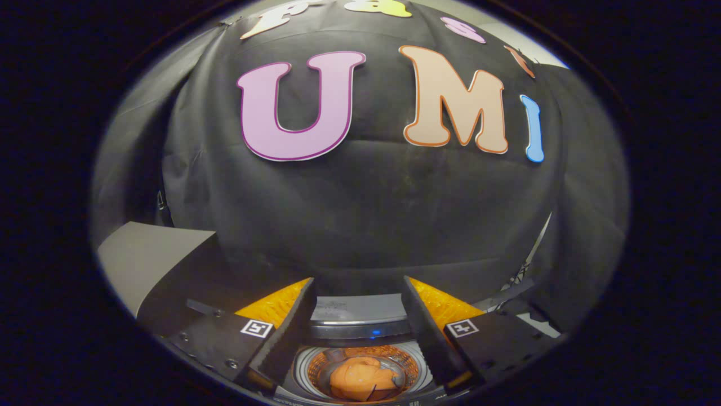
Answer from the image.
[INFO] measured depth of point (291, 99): 27.9cm.
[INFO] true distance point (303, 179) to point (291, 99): 19.3cm.
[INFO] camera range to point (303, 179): 35.2cm.
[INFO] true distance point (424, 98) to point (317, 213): 35.7cm.
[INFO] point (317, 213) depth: 38.6cm.
